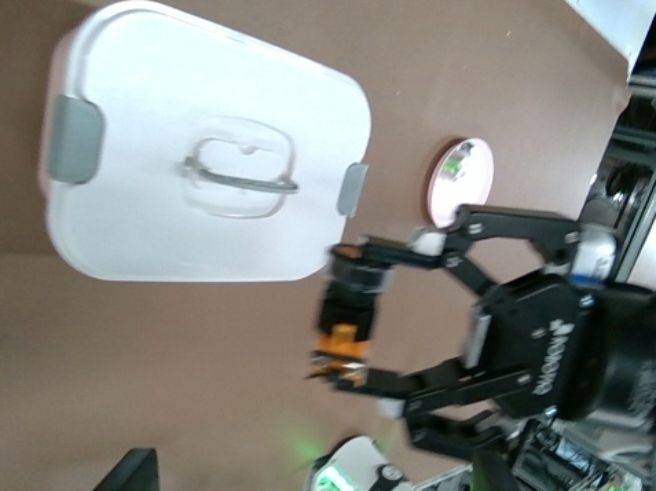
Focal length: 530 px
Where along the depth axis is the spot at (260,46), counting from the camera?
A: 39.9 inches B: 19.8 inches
B
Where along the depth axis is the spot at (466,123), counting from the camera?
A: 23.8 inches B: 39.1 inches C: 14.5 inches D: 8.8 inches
B
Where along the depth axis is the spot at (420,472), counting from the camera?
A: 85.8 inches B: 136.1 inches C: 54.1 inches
C
